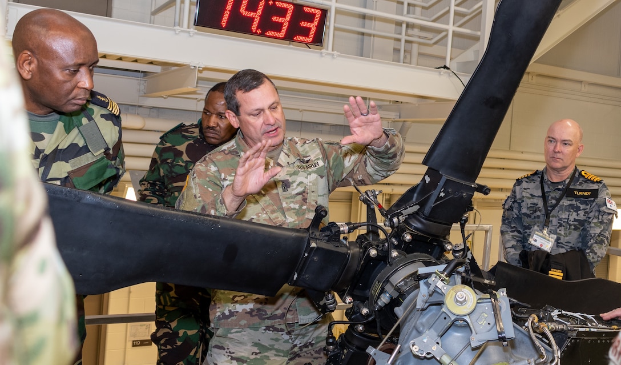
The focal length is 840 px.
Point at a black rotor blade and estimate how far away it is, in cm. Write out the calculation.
Location: (166, 245)
Opposite edges: (55, 230), (298, 261)
Apparent size = √((298 - 55)² + (261 - 230)²) = 245 px
Real size ≈ 84.6 cm
Distance from the camera = focal length × real size / apparent size = 840 × 84.6 / 245 = 290.1 cm
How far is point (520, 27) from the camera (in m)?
3.165
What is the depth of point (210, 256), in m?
2.945
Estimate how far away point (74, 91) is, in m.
3.418
